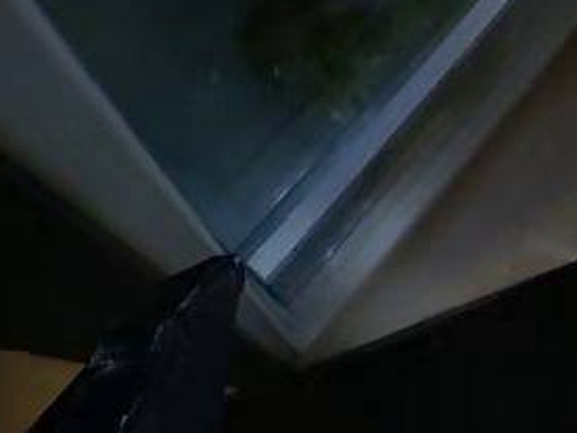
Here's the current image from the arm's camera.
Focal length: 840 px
<question>how far away is point (61, 425) from the camera in this shot</question>
<answer>3 in</answer>
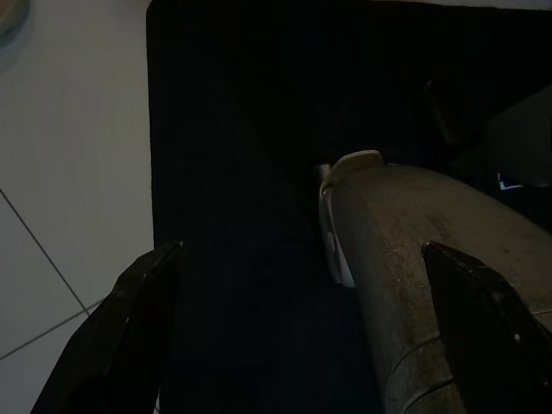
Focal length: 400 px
<question>how far away is the dark mat at (254, 118) from the camera in this shot</question>
<answer>24 in</answer>
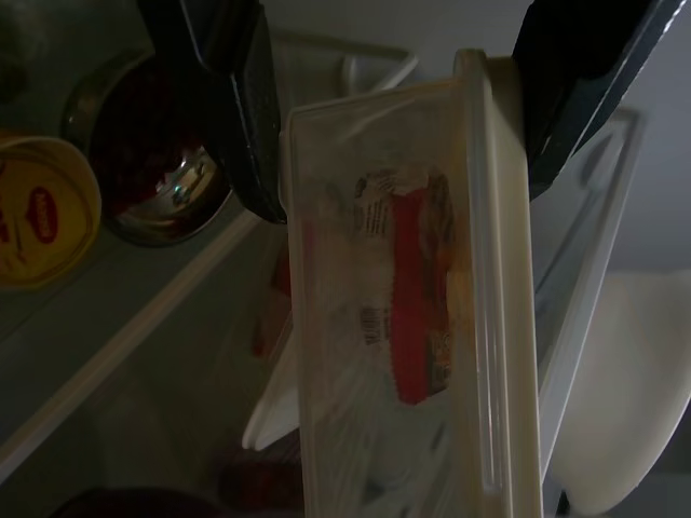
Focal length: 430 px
<question>how far away is point (138, 218) from the camera in this shot</question>
<answer>15 in</answer>
